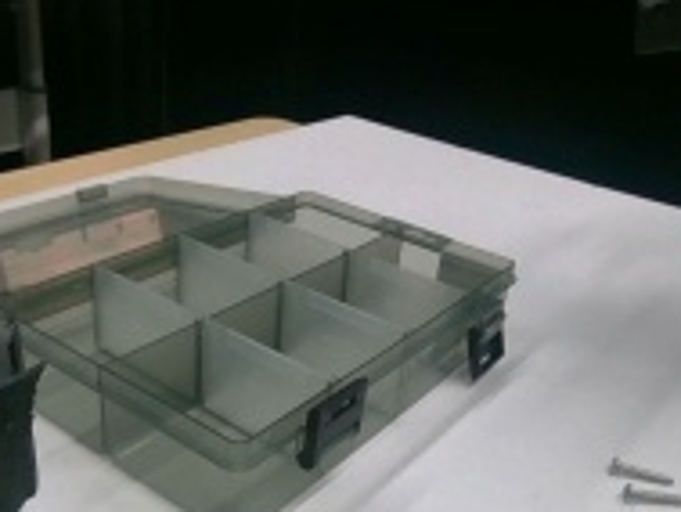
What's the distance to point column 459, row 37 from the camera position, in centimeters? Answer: 109.7 centimeters
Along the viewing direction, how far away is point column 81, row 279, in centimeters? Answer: 32.9 centimeters
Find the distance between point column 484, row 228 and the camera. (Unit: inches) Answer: 20.8 inches
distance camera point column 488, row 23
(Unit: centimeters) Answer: 104.7 centimeters
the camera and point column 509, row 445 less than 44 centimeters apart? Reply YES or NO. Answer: YES
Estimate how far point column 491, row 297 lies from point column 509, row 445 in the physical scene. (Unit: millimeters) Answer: 70 millimeters
